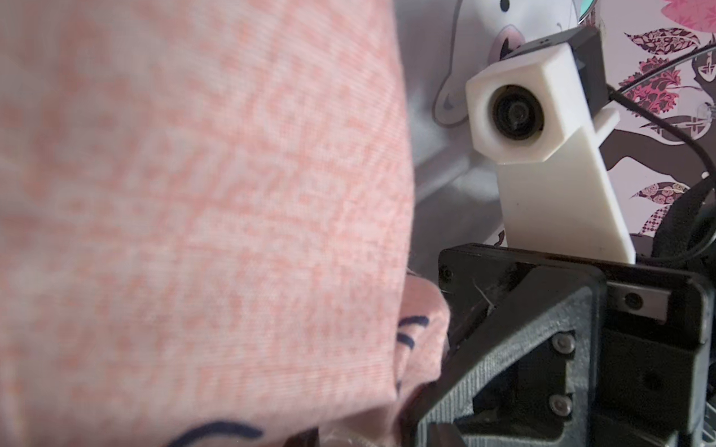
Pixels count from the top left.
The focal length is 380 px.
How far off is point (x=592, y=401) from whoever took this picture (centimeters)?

12.9

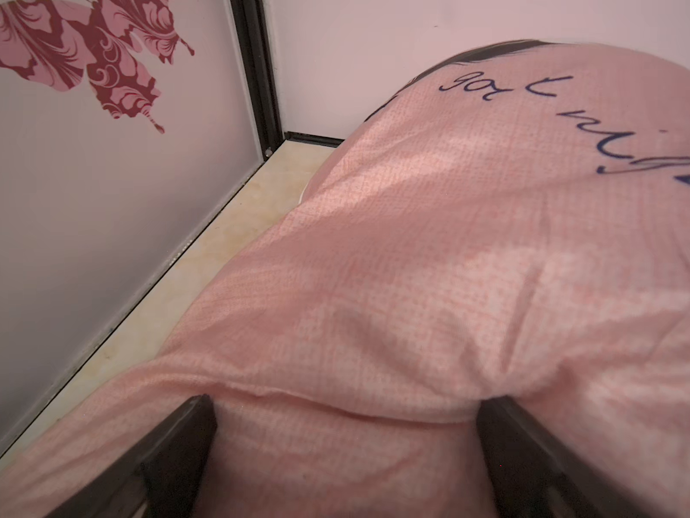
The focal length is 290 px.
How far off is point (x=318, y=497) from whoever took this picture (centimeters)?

8.4

